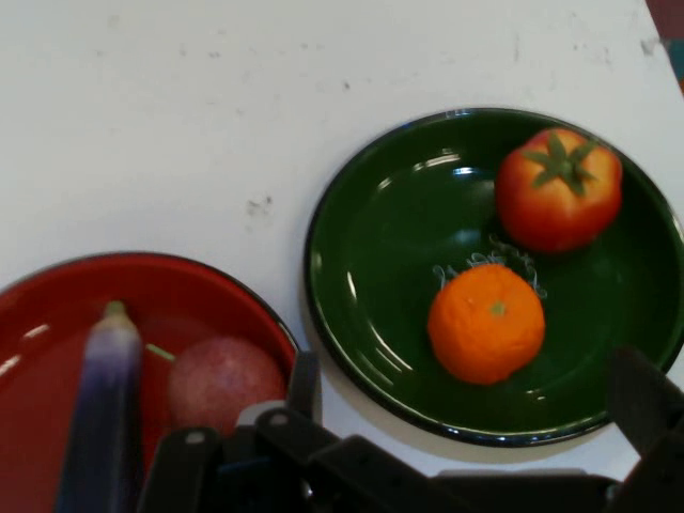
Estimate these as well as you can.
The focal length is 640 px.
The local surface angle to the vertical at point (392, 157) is 28 degrees.
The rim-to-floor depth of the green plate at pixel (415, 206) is 0.029 m.
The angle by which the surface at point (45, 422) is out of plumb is 87 degrees.
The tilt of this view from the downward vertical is 28 degrees.
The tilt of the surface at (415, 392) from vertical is 45 degrees.
